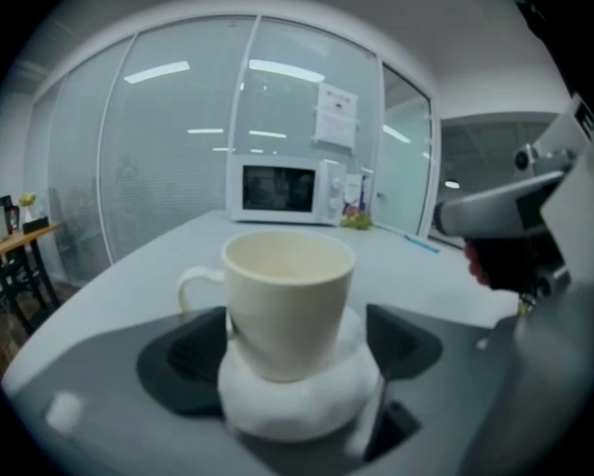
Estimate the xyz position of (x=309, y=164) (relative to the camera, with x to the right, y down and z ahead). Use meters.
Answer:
(0.045, -0.263, 0.487)

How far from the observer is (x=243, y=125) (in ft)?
2.32

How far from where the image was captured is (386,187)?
175.7 centimetres

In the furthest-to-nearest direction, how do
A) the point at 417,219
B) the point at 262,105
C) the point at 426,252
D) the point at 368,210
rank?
the point at 417,219 → the point at 368,210 → the point at 262,105 → the point at 426,252

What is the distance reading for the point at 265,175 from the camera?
48.0 centimetres

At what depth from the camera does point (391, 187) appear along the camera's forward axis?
5.549 ft

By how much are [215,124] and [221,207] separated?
1.664 ft

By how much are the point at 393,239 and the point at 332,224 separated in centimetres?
23.7

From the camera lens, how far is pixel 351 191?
2.790 feet

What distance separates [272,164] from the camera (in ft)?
1.55

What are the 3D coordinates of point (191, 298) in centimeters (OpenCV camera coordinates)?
(-13.6, 7.7, 15.7)

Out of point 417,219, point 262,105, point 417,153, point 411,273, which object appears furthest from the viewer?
point 417,219

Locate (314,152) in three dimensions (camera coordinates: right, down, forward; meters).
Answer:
(0.113, -0.559, 0.872)

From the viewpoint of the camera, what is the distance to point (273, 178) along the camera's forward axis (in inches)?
19.20

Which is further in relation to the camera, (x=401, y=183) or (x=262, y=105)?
(x=401, y=183)

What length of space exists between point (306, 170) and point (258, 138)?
1.684 feet

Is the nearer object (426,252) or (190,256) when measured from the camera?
(190,256)

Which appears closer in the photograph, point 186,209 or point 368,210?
point 186,209

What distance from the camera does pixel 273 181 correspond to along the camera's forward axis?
1.610 feet

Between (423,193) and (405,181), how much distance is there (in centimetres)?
25.9

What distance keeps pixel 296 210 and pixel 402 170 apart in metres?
1.76

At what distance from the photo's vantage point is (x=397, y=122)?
44.42 inches

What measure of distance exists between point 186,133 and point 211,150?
0.20m
